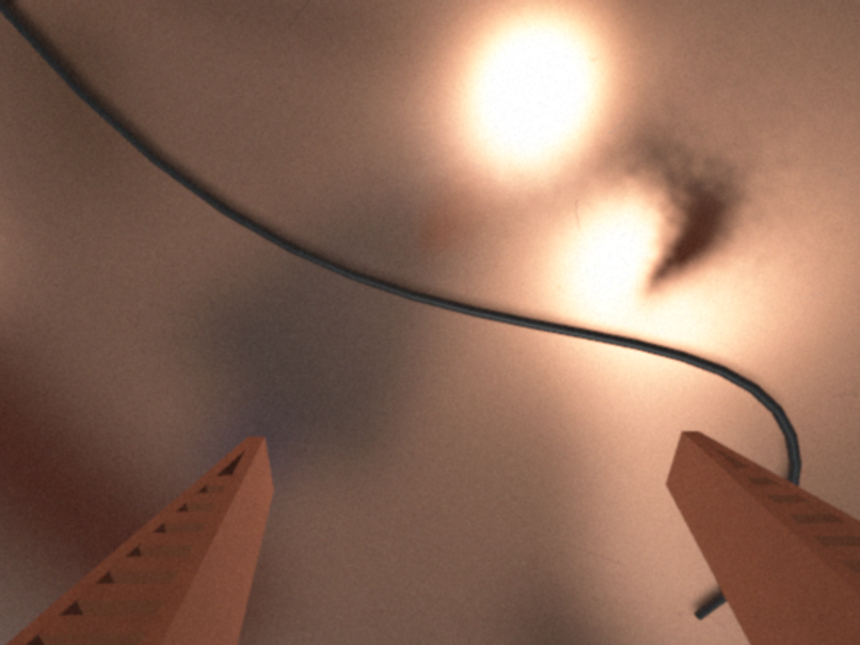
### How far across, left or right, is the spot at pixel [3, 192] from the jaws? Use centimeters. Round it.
Left by 17 centimeters.

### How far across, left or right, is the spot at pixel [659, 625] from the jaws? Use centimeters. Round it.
Right by 9 centimeters.

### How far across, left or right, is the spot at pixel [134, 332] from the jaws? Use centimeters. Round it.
Left by 13 centimeters.

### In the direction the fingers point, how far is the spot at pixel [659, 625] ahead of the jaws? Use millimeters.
46 millimeters.

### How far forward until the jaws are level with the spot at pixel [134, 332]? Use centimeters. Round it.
11 centimeters.

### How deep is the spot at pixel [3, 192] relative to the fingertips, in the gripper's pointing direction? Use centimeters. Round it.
11 centimeters.

